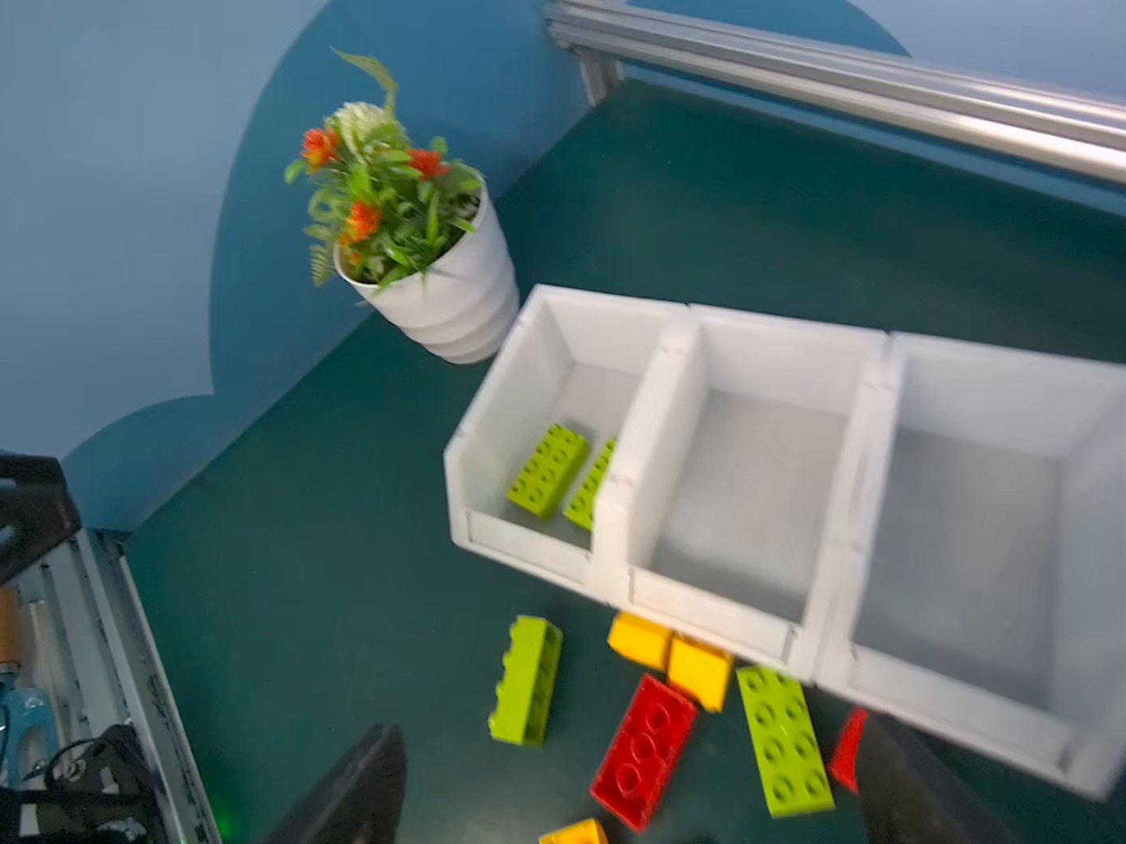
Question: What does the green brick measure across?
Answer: Looks like 1.3 inches.

